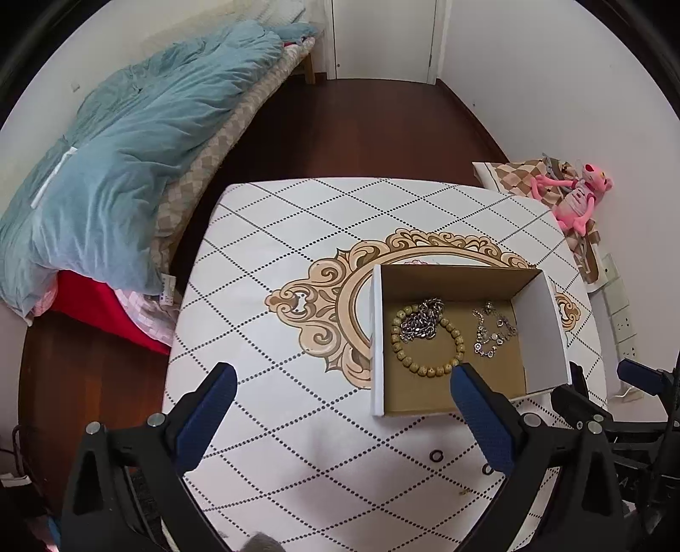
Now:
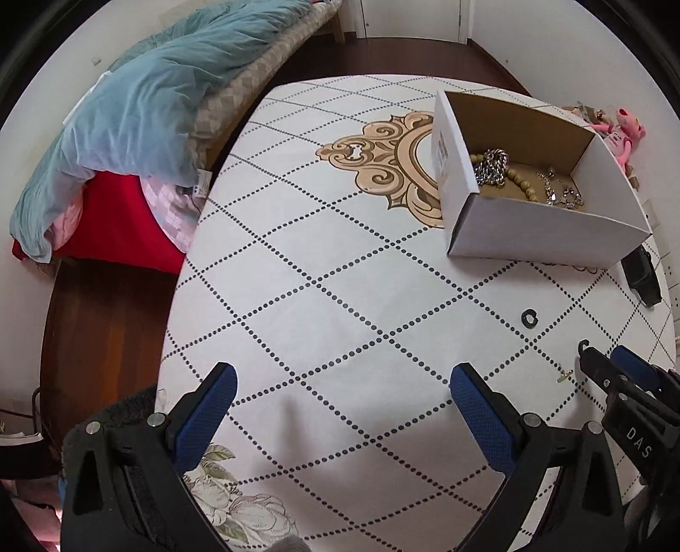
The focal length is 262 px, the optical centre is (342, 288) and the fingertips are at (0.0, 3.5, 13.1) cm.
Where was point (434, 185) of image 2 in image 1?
[367, 344]
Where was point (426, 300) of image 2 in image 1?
[352, 448]
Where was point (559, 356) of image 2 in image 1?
[461, 478]
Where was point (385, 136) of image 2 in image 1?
[328, 282]
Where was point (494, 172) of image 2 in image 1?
[425, 325]
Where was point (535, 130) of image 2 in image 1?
[474, 277]
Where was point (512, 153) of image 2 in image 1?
[450, 296]
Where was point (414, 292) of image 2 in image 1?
[344, 443]
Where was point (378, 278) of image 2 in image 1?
[317, 432]
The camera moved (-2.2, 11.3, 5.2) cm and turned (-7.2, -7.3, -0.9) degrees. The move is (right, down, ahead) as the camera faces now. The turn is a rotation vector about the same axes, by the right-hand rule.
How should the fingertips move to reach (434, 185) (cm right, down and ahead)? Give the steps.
In image 1: (367, 344)
Lens distortion: too large to triangulate
Depth by eye ≈ 20.4 cm
Right of the camera ≈ 8.0 cm
Down from the camera ≈ -8.9 cm
From the fingertips = (right, down, depth) − fingertips = (8.0, -8.9, 20.4) − (0.0, 3.5, 13.1) = (8.0, -12.4, 7.3) cm
If I closed now, would that point be between the fingertips? no
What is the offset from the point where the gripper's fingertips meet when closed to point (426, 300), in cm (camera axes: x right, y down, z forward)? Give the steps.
In image 1: (352, 448)
Lens distortion: too large to triangulate
Depth by eye ≈ 17.0 cm
Right of the camera ≈ 5.7 cm
Down from the camera ≈ 0.8 cm
From the fingertips = (right, down, depth) − fingertips = (5.7, 0.8, 17.0) − (0.0, 3.5, 13.1) = (5.7, -2.7, 3.9) cm
If I closed now, would that point be between the fingertips? no
